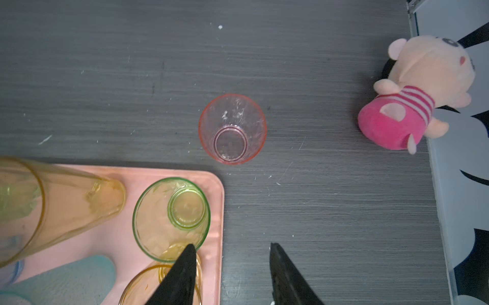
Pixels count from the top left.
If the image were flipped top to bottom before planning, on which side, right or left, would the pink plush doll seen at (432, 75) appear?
Right.
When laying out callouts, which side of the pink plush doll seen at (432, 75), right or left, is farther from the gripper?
Right.
